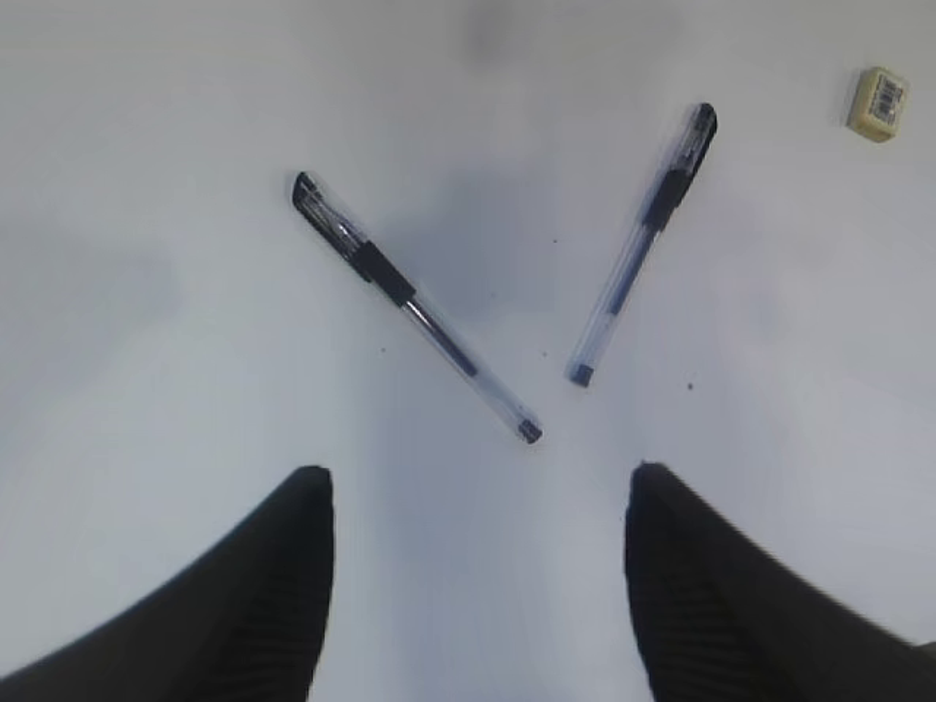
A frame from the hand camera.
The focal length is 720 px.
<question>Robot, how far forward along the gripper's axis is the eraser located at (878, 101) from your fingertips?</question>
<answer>Around 27.8 cm.</answer>
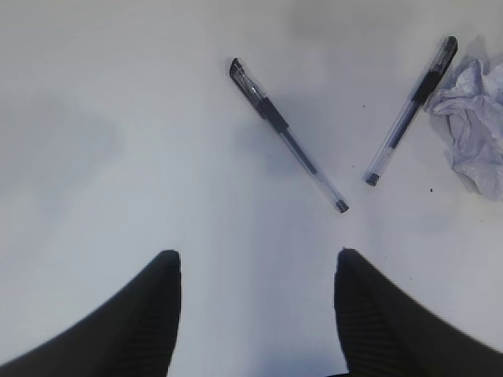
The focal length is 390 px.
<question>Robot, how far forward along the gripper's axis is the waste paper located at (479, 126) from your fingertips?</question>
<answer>Around 20.1 cm.</answer>
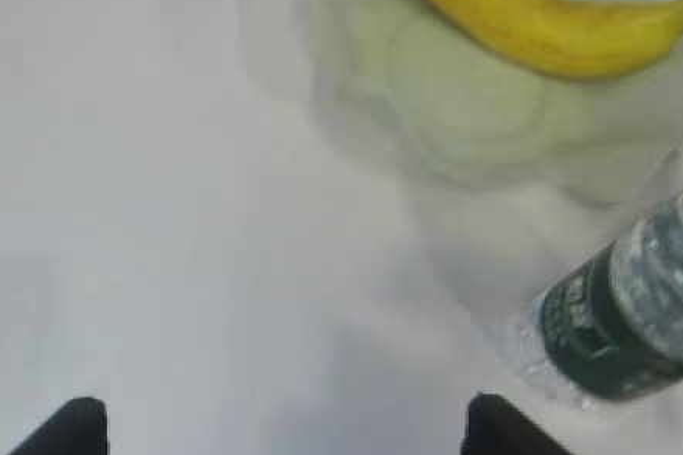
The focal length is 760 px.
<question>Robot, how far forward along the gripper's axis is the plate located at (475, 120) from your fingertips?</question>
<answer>Around 30.3 cm.</answer>
